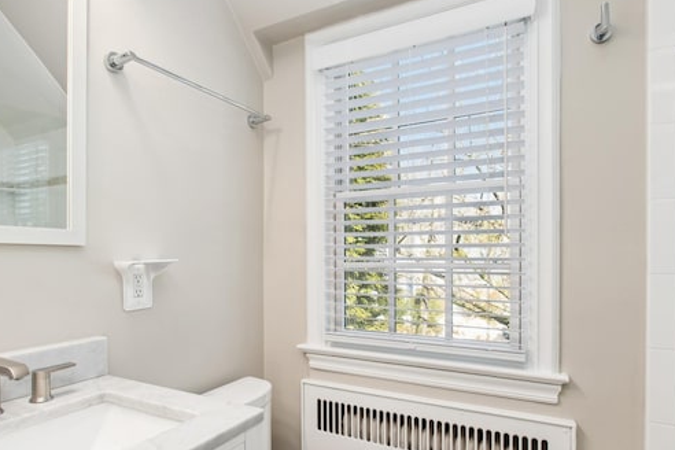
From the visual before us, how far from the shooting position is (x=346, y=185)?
68.3 inches

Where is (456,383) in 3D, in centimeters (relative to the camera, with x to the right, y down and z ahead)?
(42, 56, 148)

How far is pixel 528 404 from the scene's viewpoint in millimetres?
1397

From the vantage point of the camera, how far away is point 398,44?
5.29 feet

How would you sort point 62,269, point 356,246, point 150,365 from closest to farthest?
1. point 62,269
2. point 150,365
3. point 356,246

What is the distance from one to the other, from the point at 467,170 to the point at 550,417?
86cm

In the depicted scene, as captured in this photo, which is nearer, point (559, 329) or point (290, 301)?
point (559, 329)

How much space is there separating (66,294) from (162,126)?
61cm

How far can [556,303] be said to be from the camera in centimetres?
139

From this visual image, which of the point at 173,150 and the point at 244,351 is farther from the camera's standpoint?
the point at 244,351

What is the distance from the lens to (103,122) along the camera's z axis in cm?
117

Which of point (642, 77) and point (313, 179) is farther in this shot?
point (313, 179)

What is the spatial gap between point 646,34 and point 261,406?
170cm

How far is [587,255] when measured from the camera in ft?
4.49

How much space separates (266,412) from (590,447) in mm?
1069

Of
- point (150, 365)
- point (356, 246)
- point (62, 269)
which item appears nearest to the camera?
point (62, 269)

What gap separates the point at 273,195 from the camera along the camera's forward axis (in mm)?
1850

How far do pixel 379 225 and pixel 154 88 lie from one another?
37.0 inches

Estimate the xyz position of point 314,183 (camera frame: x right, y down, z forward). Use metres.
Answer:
(-0.10, -0.17, 1.76)

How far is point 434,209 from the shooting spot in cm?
158

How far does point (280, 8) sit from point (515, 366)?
5.19 ft

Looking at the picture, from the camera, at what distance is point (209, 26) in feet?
5.25

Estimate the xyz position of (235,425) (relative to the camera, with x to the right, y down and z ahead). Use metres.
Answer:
(-0.20, 0.39, 0.77)
